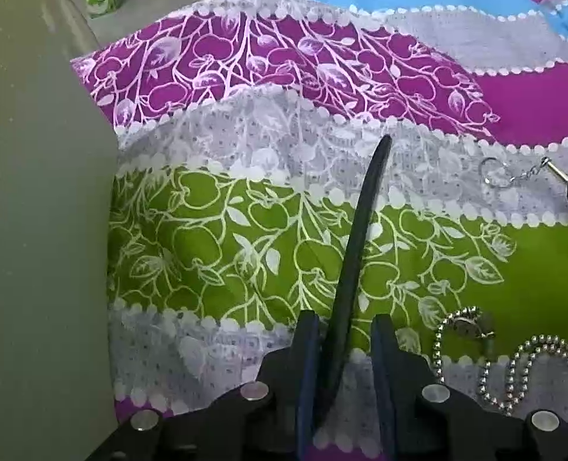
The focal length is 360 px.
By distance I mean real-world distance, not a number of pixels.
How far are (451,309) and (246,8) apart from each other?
0.19 meters

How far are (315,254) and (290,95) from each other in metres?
0.08

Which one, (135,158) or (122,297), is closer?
(122,297)

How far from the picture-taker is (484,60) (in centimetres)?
18.8

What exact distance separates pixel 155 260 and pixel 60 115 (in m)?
0.07

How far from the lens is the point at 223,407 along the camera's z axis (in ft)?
0.25

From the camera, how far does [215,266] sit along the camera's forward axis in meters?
0.13

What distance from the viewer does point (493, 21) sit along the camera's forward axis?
195mm

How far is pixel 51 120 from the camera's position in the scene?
0.11 metres

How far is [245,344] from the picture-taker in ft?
0.38

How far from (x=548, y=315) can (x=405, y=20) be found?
0.657 feet

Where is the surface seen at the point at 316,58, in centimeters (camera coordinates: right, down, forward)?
(1.5, -9.5, 18.4)

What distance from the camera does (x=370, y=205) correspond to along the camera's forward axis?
14.7 centimetres

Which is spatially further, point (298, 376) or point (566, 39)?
point (566, 39)

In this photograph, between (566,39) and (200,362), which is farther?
(566,39)

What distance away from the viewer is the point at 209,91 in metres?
0.17

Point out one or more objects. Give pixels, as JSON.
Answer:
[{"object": "silver ball chain", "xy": [553, 341]}]

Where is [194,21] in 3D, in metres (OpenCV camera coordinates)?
(-0.054, -0.115, 0.175)
